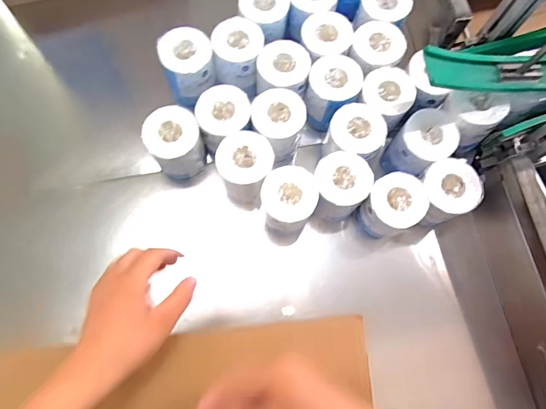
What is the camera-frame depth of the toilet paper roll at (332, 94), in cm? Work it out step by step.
Edges: (326, 55), (326, 131)
Actual span parallel to the image plane: about 14.9 cm
Span in pixels = 131 - 55 = 76 px
Focal length: about 380 px
Depth = focal length * actual span / span in pixels = 380 * 14.9 / 76 = 74.5 cm
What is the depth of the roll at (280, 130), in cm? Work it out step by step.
Edges: (278, 88), (278, 166)
Actual span parallel to the image plane: about 15.2 cm
Span in pixels = 166 - 88 = 78 px
Depth = focal length * actual span / span in pixels = 380 * 15.2 / 78 = 74.1 cm
